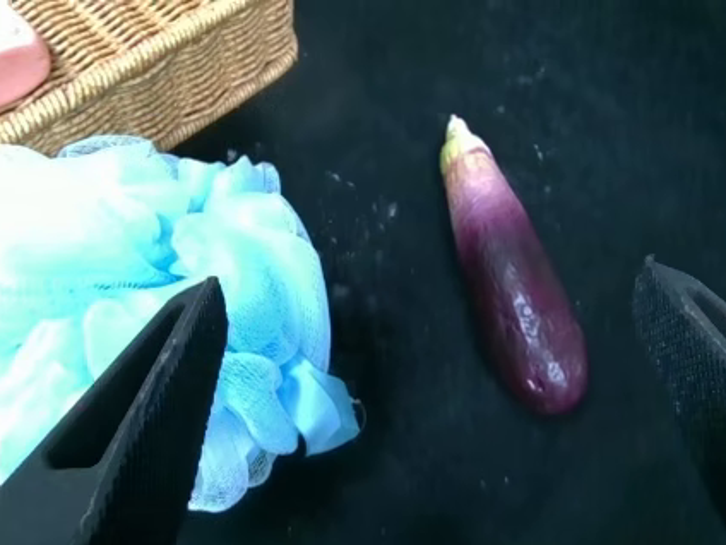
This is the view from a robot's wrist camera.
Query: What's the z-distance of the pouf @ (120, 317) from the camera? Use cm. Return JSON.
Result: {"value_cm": 15.5}
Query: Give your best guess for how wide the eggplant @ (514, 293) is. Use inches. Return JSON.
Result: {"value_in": 1.6}
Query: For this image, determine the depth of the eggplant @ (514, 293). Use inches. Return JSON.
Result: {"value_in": 10.0}
